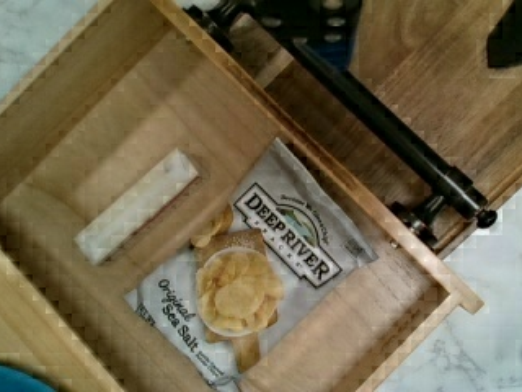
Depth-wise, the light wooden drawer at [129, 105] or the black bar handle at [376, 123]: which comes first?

black bar handle

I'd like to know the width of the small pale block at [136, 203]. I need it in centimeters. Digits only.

2.8

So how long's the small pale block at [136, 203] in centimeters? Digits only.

11.3

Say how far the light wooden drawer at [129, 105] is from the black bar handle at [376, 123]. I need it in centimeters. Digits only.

22.9

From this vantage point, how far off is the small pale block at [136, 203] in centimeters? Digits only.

41.2

